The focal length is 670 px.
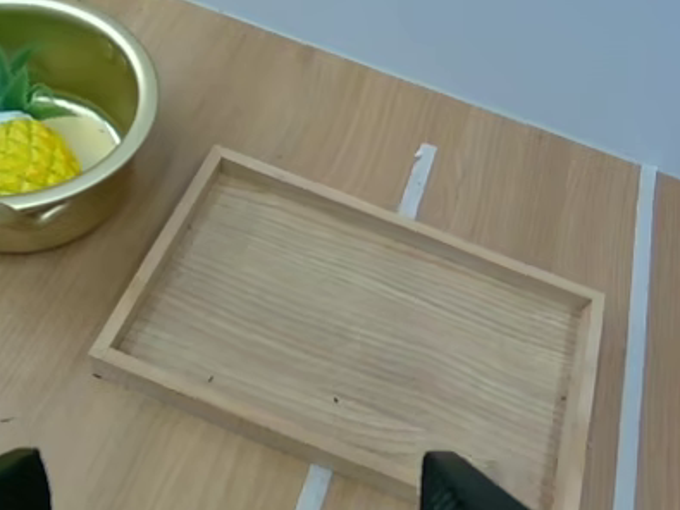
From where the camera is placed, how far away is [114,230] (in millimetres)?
402

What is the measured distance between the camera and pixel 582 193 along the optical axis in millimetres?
495

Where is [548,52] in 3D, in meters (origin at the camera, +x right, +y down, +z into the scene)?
(0.144, -0.139, 0.477)

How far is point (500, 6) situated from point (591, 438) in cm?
28.6

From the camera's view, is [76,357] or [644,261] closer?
[76,357]

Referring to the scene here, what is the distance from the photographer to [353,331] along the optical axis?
0.385 m

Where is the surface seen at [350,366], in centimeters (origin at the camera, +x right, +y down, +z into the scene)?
(0.6, 6.3, 37.2)

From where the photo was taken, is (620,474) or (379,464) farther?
(620,474)

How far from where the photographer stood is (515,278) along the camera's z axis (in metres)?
0.418

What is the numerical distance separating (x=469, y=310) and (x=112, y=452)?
0.720 ft

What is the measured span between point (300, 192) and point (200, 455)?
172 millimetres

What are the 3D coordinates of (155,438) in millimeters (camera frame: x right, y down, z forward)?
(-96, 95, 337)

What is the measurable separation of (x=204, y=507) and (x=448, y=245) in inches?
8.26

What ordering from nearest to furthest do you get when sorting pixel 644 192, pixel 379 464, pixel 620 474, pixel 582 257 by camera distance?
pixel 379 464 → pixel 620 474 → pixel 582 257 → pixel 644 192

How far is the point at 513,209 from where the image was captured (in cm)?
47.4

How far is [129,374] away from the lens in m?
0.334

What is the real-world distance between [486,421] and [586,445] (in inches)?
2.08

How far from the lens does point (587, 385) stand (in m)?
0.377

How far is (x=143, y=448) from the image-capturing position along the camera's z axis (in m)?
0.333

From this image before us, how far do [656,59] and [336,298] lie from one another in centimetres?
27.0

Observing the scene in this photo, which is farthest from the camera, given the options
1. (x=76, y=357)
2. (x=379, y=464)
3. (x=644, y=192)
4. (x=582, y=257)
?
(x=644, y=192)

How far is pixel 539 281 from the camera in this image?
415 millimetres

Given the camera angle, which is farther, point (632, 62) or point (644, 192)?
point (644, 192)
